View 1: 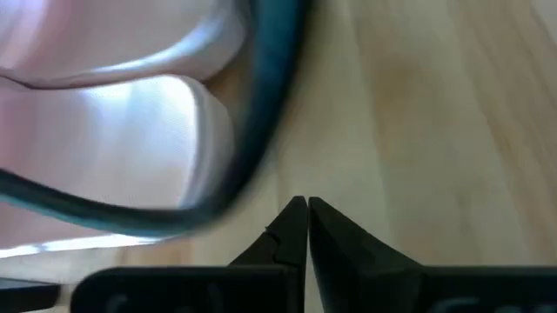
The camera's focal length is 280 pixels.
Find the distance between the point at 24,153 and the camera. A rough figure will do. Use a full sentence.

The picture puts the point at 24,153 at a depth of 160 mm.

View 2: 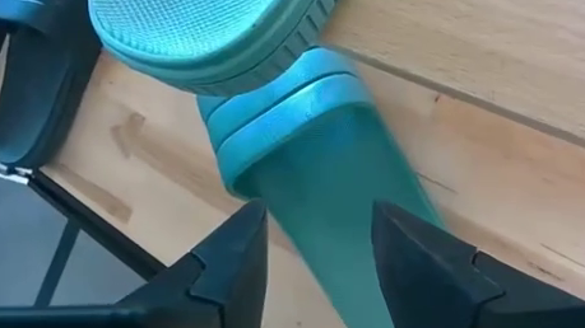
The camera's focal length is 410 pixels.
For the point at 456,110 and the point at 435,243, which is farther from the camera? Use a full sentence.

Between the point at 435,243 and the point at 456,110, the one that lies farther from the camera is the point at 456,110.

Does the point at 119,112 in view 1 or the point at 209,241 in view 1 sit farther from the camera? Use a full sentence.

Of the pair the point at 119,112 in view 1 and the point at 209,241 in view 1, the one farther out is the point at 119,112 in view 1.

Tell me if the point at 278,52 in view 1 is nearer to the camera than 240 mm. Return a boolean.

True

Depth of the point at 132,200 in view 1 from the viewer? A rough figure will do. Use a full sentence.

The depth of the point at 132,200 in view 1 is 140 mm.

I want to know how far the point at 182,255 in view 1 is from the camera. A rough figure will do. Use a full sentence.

The camera is separated from the point at 182,255 in view 1 by 127 mm.

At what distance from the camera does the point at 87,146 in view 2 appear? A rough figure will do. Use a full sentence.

Along the camera's viewing axis, the point at 87,146 in view 2 is 368 mm out.

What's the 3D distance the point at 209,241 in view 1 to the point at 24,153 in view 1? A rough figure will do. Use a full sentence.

The vector from the point at 209,241 in view 1 to the point at 24,153 in view 1 has a length of 127 mm.

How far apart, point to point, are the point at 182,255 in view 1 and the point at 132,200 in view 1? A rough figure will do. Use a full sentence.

As the crow flies, the point at 182,255 in view 1 to the point at 132,200 in view 1 is 39 mm.

